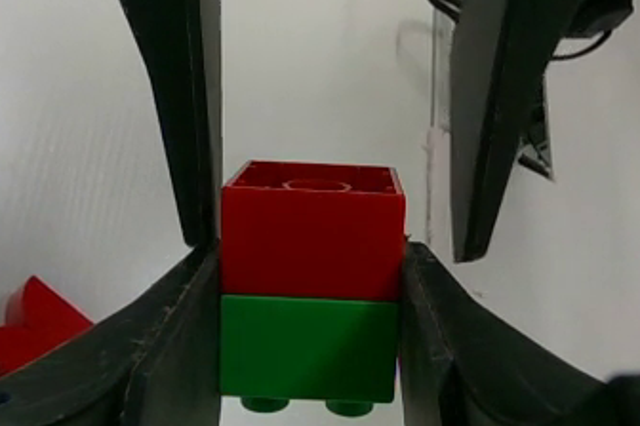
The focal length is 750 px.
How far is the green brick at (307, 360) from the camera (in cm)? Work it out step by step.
Real size ≈ 1.9 cm
Edges: (306, 398), (310, 299)
Apparent size = √((310 − 306)² + (398 − 299)²) = 99 px
Depth = focal length × real size / apparent size = 750 × 1.9 / 99 = 14.4 cm
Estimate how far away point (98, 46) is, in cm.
42.2
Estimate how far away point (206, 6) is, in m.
0.137
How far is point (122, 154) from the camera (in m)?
0.407
